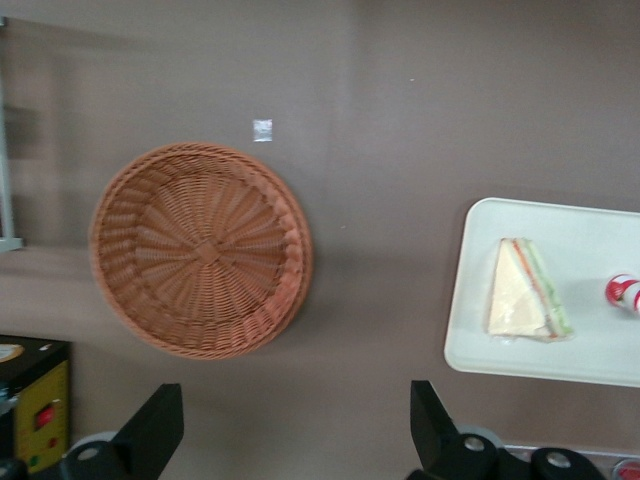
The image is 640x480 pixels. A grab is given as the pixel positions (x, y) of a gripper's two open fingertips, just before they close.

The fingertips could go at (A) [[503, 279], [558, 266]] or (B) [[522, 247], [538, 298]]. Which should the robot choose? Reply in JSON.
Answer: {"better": "A", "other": "finger_hits_object"}

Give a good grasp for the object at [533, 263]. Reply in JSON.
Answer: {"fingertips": [[508, 337], [567, 313]]}

